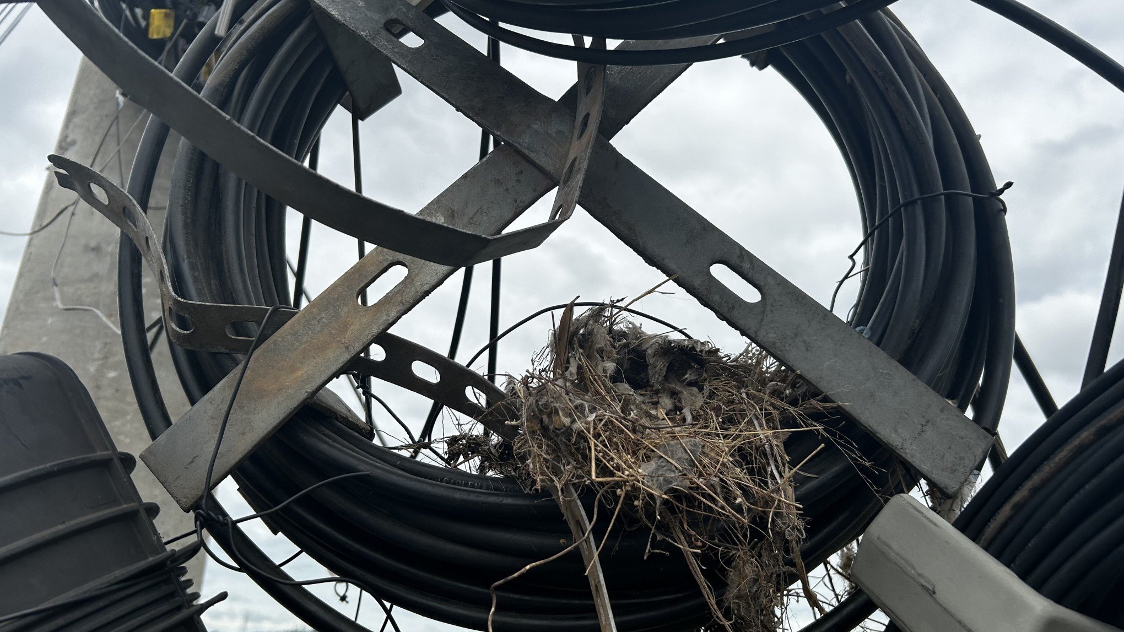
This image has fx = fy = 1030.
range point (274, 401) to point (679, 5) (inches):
14
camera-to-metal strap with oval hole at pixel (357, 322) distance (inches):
27
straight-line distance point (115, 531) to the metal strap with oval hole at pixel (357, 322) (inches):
8
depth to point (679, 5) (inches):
25
